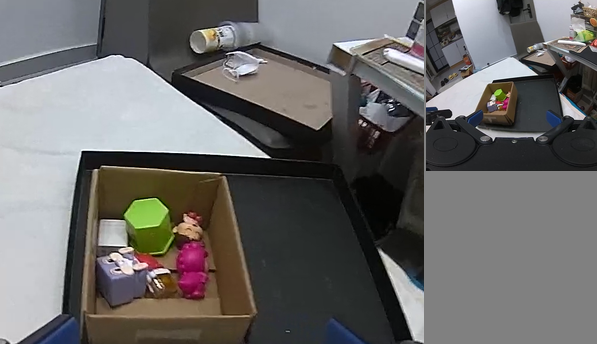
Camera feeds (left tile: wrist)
Camera distance of the point at (255, 291)? No need to be exact.
21 in
Camera distance of the point at (323, 211)? No need to be exact.
26 in
Camera distance of the point at (216, 229)? No need to be exact.
21 in
Camera distance of the point at (48, 255)? No need to be exact.
20 in
Camera distance of the point at (256, 76)? No need to be exact.
43 in
Camera distance of the point at (127, 160)? No need to be exact.
25 in
Depth reading at the point at (151, 324)? No need to be exact.
14 in
